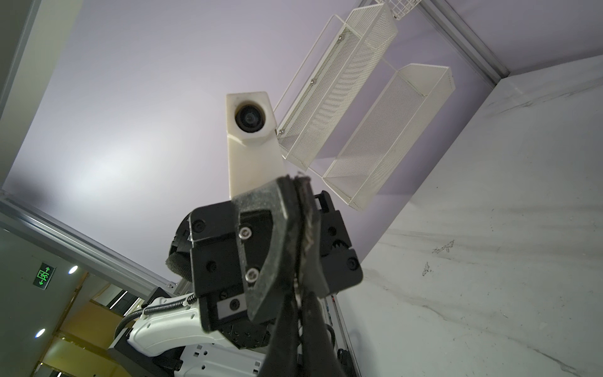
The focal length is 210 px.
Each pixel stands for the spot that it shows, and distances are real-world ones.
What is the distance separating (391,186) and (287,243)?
0.620 m

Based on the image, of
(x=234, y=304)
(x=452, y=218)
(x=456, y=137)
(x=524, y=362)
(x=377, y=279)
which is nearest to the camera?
(x=234, y=304)

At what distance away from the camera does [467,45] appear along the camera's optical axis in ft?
1.781

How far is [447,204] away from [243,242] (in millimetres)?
510

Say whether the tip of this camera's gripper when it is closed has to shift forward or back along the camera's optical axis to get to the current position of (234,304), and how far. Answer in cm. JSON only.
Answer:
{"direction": "forward", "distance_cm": 3.2}

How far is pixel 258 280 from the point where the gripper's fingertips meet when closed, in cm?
1.9

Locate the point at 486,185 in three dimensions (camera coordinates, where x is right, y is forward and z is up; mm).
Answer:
(373, 418, -6)

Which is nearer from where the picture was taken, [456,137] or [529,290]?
[529,290]

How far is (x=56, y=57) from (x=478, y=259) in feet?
3.241

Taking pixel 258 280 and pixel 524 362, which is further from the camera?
pixel 524 362

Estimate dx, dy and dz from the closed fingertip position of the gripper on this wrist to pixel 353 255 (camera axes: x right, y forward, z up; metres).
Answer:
(0.037, 0.043, 0.006)

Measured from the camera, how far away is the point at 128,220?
0.608m

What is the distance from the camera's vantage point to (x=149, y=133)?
556 mm

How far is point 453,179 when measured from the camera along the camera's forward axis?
1.626ft

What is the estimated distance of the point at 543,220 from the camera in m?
0.314

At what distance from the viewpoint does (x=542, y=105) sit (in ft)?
1.342

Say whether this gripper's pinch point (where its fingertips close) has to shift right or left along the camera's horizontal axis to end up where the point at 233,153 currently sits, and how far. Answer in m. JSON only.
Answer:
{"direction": "left", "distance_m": 0.046}

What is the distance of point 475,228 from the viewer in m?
0.392

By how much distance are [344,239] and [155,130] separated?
0.597m

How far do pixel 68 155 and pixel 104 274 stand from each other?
0.330m

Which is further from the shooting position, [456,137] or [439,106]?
[456,137]

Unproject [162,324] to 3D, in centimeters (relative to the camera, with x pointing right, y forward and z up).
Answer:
(-18.9, 29.4, -18.5)

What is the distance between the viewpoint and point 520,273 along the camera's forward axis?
0.304m

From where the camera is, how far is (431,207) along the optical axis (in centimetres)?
50.8

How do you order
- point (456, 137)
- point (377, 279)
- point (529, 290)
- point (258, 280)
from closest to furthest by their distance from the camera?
1. point (258, 280)
2. point (529, 290)
3. point (377, 279)
4. point (456, 137)

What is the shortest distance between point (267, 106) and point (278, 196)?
4.33 inches

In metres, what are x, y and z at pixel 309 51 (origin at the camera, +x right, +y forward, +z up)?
(0.029, 0.526, 0.305)
